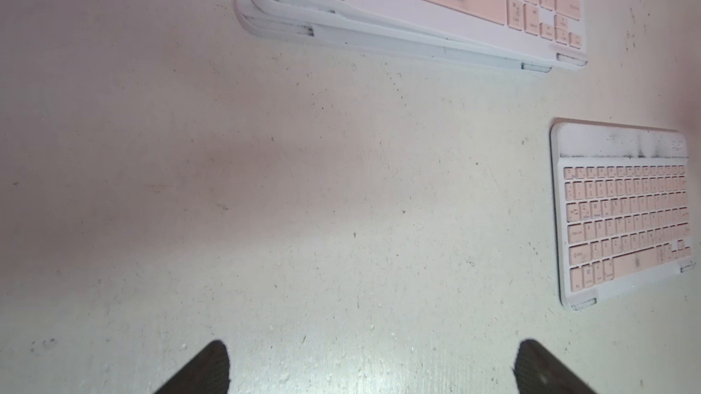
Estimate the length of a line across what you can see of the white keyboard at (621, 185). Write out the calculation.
True span ≈ 15.2 cm
Opposite edges: (618, 127), (628, 290)
Span in the image = √((628 - 618)² + (290 - 127)²) = 163 px
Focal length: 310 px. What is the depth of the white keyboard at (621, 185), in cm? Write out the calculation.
Depth = focal length × true span / span in the image = 310 × 15.2 / 163 = 28.9 cm
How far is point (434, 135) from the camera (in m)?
0.212
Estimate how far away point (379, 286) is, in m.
0.188
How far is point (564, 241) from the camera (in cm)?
26.1
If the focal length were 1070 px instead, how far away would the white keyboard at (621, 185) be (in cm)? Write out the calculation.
Depth = focal length × true span / span in the image = 1070 × 15.2 / 163 = 99.8 cm
